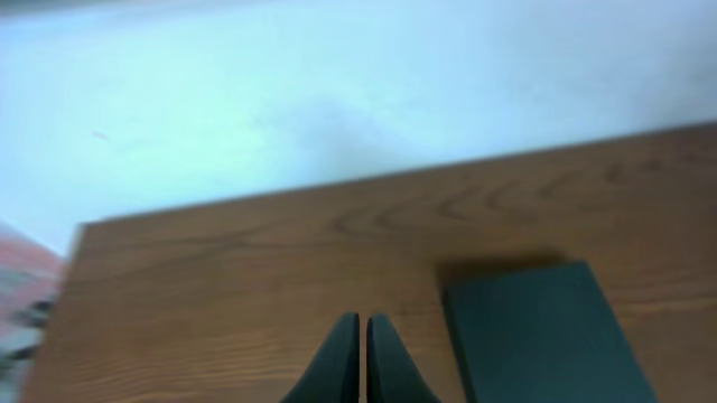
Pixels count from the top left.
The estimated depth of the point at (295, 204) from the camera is 28.7 inches.
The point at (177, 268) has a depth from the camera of 26.3 inches.
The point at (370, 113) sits 24.4 inches from the camera.
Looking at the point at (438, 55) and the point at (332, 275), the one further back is the point at (332, 275).
